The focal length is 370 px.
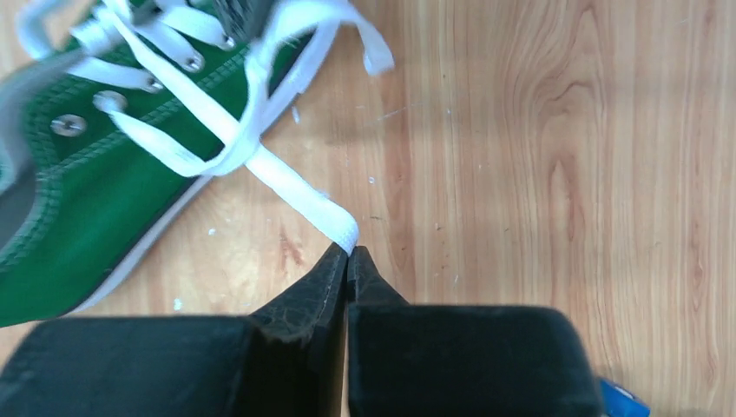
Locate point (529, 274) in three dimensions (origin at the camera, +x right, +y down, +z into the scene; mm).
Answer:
(96, 39, 216)

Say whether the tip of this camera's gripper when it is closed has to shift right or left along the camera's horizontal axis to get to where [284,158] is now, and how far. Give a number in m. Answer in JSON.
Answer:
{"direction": "left", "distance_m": 0.038}

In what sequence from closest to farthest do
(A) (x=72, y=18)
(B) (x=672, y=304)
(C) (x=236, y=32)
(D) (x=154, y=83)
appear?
(C) (x=236, y=32) → (D) (x=154, y=83) → (A) (x=72, y=18) → (B) (x=672, y=304)

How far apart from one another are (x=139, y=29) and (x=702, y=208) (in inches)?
11.85

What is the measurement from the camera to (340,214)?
0.430 feet

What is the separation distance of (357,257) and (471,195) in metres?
0.107

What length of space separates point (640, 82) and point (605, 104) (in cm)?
2.3

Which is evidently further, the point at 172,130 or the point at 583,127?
the point at 583,127

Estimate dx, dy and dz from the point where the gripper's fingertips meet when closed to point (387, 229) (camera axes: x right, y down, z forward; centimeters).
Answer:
(1.9, -0.5, 6.1)

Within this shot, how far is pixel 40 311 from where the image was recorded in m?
0.169

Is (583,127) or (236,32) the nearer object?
(236,32)

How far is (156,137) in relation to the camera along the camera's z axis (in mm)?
150

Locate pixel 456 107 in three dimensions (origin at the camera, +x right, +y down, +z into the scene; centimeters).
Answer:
(5.0, -5.4, 20.4)

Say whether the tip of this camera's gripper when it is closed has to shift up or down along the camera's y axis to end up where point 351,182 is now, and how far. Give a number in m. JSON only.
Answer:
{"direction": "up", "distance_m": 0.031}

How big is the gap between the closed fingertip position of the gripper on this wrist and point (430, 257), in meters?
0.078

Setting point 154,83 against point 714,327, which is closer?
point 154,83

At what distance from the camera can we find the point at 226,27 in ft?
0.380

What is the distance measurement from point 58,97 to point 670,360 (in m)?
0.339

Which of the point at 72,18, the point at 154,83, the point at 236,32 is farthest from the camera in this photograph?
the point at 72,18

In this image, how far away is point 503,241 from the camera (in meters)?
0.213

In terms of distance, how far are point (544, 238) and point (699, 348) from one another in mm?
122

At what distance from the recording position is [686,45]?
0.206 meters

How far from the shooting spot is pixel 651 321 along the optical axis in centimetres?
22.2

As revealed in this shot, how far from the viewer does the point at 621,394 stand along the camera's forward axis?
0.682 ft

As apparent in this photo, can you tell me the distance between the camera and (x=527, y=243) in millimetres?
214

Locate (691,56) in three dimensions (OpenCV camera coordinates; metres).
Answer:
(0.183, -0.084, 0.206)

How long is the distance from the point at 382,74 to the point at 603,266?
0.170 m
